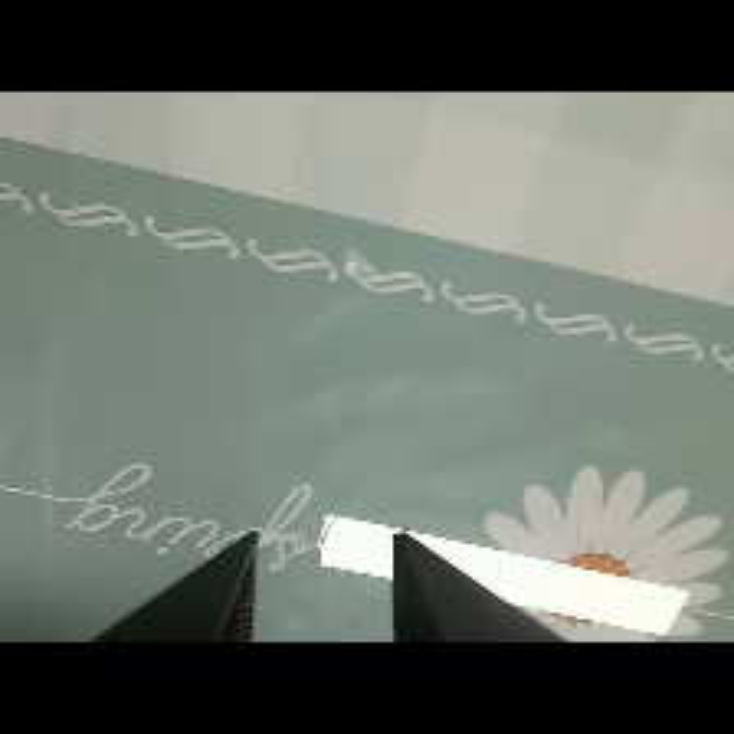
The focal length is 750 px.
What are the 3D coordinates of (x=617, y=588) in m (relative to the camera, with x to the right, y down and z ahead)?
(0.136, 0.082, 0.343)

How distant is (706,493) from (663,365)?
6.8cm

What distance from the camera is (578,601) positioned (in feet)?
1.133

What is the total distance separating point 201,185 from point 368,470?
13.2 centimetres

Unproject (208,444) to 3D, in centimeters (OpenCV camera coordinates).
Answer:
(-4.4, 1.4, 30.0)

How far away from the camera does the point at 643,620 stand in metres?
0.353

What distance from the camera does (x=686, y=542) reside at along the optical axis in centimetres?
33.6

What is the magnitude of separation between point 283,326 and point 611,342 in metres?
0.126

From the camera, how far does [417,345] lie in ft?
0.943

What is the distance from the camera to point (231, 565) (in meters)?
0.168

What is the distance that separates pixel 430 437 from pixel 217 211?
12.3cm

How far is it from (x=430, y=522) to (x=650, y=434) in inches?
3.84

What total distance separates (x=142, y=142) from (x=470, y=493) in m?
0.188

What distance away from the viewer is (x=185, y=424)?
0.296m

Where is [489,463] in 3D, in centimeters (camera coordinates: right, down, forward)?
(7.1, 2.3, 31.2)

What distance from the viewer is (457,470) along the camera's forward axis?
1.033 ft

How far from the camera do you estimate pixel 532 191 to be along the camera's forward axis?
0.261 metres

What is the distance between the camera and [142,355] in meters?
0.284
